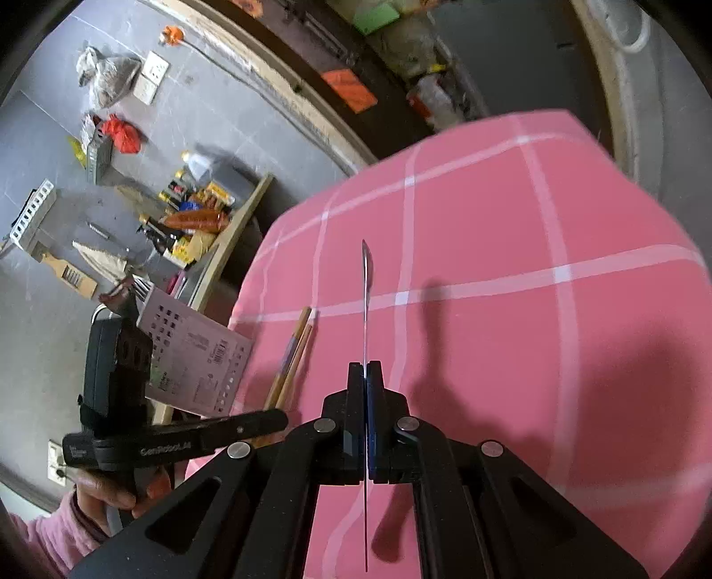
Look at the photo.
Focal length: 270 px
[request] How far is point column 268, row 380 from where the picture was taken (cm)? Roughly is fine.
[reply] 24 centimeters
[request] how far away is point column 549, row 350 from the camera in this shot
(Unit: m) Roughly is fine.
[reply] 0.10 meters
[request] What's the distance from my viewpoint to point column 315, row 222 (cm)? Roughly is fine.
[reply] 28 centimeters
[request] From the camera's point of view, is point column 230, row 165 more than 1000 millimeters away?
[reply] nope
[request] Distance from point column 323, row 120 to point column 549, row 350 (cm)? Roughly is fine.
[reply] 66 centimeters
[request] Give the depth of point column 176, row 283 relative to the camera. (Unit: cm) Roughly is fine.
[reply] 86 centimeters
